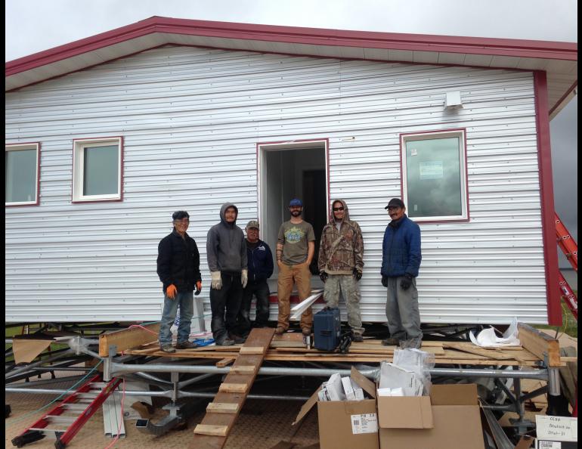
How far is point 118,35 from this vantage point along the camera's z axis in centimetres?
712

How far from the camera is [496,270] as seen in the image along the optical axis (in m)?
6.11

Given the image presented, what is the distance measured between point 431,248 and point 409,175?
106 cm

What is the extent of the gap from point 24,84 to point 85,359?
4.89m

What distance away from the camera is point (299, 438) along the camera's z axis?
19.2ft

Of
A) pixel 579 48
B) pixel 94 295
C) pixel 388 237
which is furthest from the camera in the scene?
pixel 94 295

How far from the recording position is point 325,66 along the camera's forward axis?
6.96m

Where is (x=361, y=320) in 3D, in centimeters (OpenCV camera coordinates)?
(97, 131, 640)

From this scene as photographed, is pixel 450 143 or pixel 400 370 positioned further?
pixel 450 143

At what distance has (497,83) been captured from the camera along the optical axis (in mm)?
6324

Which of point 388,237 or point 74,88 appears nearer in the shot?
point 388,237

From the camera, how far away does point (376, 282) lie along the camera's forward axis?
645 centimetres

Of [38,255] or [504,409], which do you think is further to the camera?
[38,255]

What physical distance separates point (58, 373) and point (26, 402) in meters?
3.07

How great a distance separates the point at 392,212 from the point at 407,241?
16.0 inches

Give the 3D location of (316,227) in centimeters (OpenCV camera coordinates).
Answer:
(54, 7, 994)

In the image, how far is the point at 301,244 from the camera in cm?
639

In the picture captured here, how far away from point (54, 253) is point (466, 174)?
6388 mm

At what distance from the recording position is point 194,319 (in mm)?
7012

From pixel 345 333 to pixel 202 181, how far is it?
3.14 m

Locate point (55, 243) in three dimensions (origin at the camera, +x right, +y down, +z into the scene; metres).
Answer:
(-3.78, 0.31, 7.51)

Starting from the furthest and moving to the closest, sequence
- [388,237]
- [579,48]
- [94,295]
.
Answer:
[94,295], [388,237], [579,48]

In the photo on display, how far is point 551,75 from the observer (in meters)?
6.32
